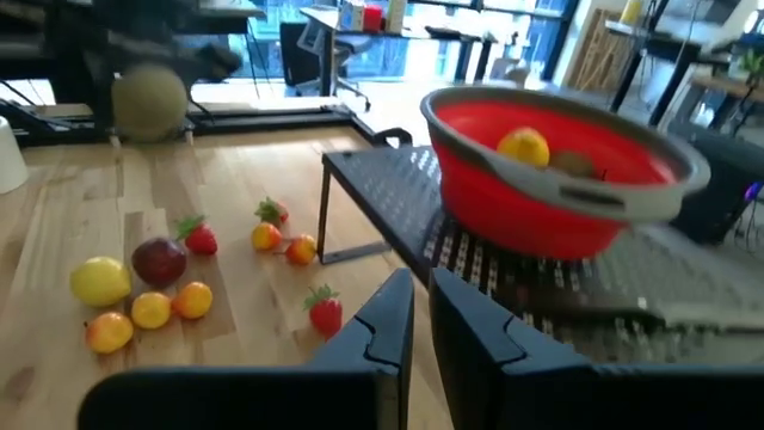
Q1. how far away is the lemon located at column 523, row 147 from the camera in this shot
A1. 0.301m

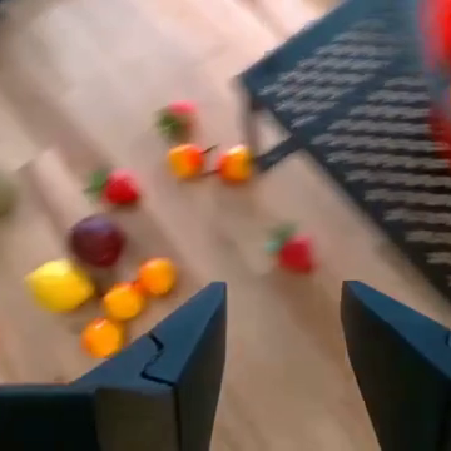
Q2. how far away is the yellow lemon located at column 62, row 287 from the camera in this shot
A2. 0.339m

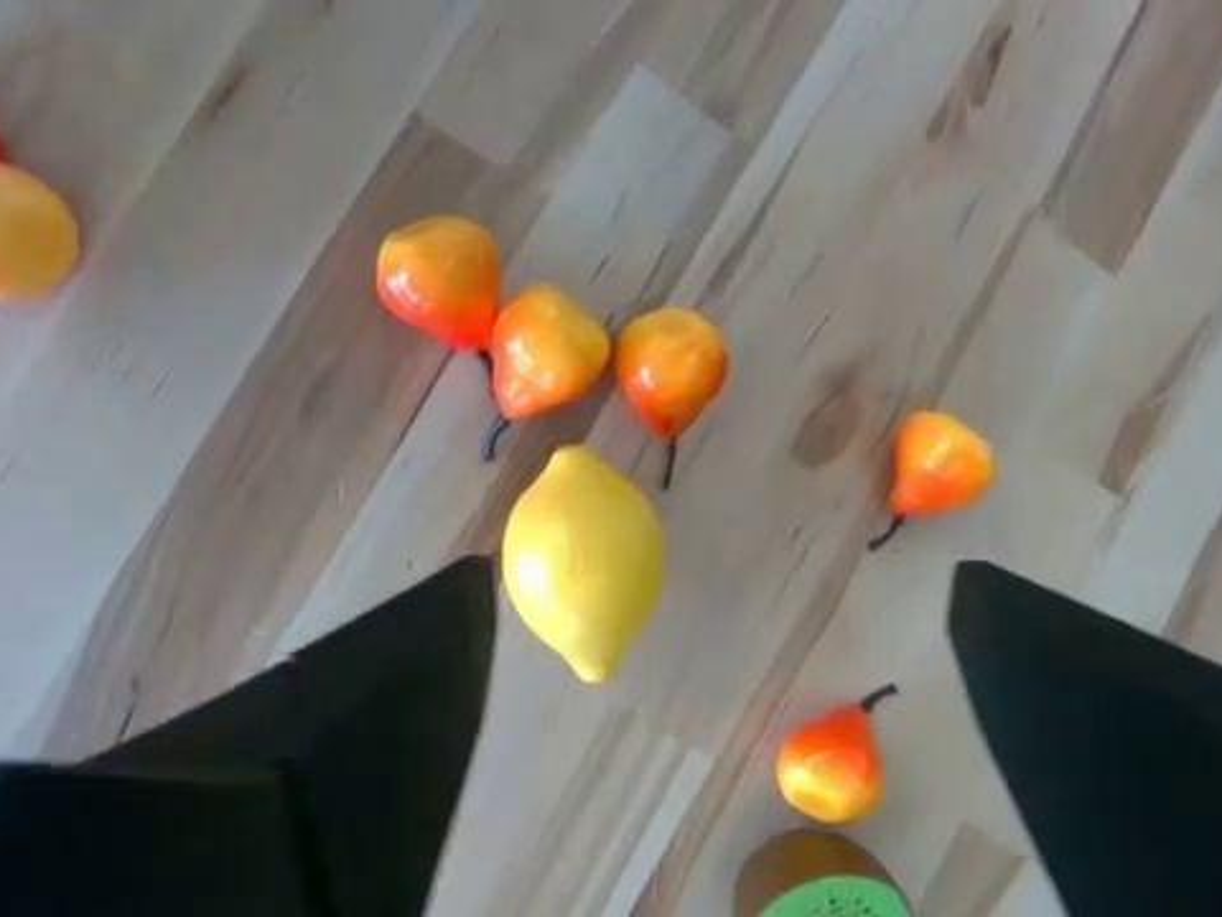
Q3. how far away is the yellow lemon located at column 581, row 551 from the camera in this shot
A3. 0.208m

